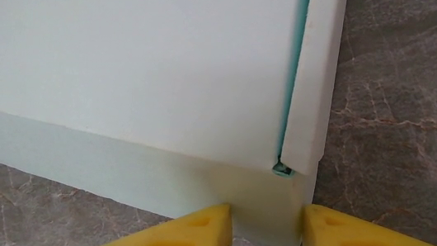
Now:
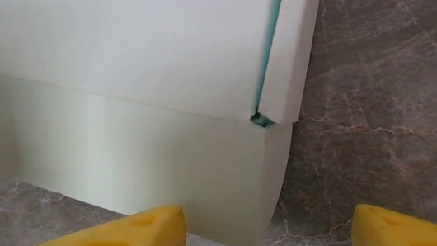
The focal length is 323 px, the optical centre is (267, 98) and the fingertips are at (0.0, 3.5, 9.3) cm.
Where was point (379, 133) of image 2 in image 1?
[406, 126]
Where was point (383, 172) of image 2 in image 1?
[411, 170]
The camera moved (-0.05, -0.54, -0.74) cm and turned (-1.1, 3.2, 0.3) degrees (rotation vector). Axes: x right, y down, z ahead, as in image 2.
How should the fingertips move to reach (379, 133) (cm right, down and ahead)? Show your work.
Match in image 1: (406, 126)
Lens distortion: small
With the camera's turn undone = (406, 126) rotated by (1.1, -3.2, -0.3) degrees = (385, 119)
Shift in y = 119 - 133 = -14 px
Pixels from centre = 119 - 98 = 21 px
Depth = (focal length × move down - pixels from centre × move ahead) / shift = (323 × (-0.54) - 21 × (-0.74)) / (-14) = (-174.42 - (-15.54)) / (-14) = -158.88 / (-14) = 11.3 cm
Right of the camera = (x - centre x) × depth / focal length = (379 - 267) × 11.3 / 323 = 3.9 cm
Down from the camera = (y - centre y) × depth / focal length = (133 - 98) × 11.3 / 323 = 1.2 cm
From the fingertips = (right, down, depth) - fingertips = (3.9, 1.2, 11.3) - (0.0, 3.5, 9.3) = (3.9, -2.3, 2.0) cm
Between the fingers? no
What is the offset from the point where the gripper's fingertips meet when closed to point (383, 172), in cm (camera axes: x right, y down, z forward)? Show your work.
Match in image 1: (411, 170)
Lens distortion: small
With the camera's turn undone = (411, 170) rotated by (1.1, -3.2, -0.3) degrees = (390, 161)
Shift in y = 161 - 172 = -11 px
Pixels from centre = 161 - 98 = 63 px
Depth = (focal length × move down - pixels from centre × move ahead) / shift = (323 × (-0.54) - 63 × (-0.74)) / (-11) = (-174.42 - (-46.62)) / (-11) = -127.8 / (-11) = 11.6 cm
Right of the camera = (x - centre x) × depth / focal length = (383 - 267) × 11.6 / 323 = 4.2 cm
Down from the camera = (y - centre y) × depth / focal length = (172 - 98) × 11.6 / 323 = 2.7 cm
From the fingertips = (right, down, depth) - fingertips = (4.2, 2.7, 11.6) - (0.0, 3.5, 9.3) = (4.2, -0.8, 2.3) cm
Between the fingers? no
